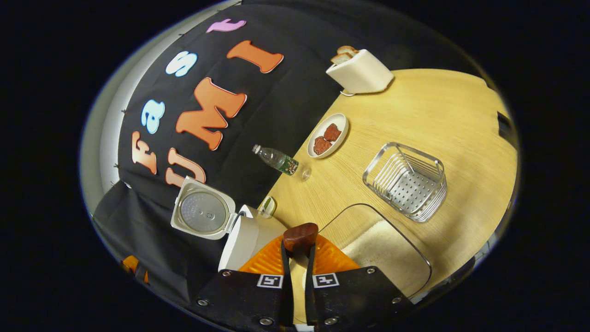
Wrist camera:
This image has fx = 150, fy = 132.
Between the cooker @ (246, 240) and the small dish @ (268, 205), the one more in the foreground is the cooker.
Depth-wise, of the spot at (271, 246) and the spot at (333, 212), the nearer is the spot at (271, 246).
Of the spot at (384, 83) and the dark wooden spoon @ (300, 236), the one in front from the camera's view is the dark wooden spoon @ (300, 236).
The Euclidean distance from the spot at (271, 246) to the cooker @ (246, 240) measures 0.205 m.
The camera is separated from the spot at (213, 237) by 0.461 m.
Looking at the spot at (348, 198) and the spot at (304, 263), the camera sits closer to the spot at (304, 263).
